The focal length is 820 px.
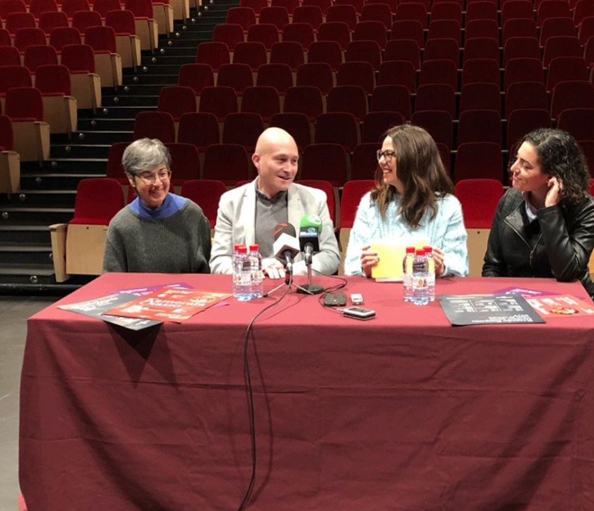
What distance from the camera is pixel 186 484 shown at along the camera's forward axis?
222 centimetres

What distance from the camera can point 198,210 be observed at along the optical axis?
2.93 m

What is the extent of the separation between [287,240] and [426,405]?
59 centimetres

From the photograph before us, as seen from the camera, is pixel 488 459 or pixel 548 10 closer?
pixel 488 459

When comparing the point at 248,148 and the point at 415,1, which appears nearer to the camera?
the point at 248,148

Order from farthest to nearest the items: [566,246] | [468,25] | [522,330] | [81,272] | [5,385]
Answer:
[468,25] > [81,272] > [5,385] > [566,246] > [522,330]

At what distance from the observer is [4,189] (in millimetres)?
6239

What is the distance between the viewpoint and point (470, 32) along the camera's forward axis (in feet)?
24.8

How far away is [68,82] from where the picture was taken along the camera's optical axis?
702 centimetres

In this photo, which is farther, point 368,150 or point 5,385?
point 368,150

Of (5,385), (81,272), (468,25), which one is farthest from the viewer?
(468,25)

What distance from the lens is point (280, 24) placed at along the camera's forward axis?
8285 millimetres

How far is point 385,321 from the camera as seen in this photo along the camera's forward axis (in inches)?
81.8

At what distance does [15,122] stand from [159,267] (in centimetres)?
418

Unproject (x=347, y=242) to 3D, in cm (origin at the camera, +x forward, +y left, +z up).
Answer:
(514, -31, 8)

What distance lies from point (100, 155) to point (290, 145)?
14.8 feet

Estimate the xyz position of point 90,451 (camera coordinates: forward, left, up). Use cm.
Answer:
(224, 56, -53)

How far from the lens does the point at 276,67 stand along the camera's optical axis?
687 cm

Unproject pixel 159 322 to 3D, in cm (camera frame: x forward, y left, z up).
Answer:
(214, 36, -17)

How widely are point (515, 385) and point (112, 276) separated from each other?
1347mm

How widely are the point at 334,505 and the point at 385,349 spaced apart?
1.50 ft

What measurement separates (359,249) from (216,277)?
0.48 meters

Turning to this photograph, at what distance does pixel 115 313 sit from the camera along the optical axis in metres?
2.22
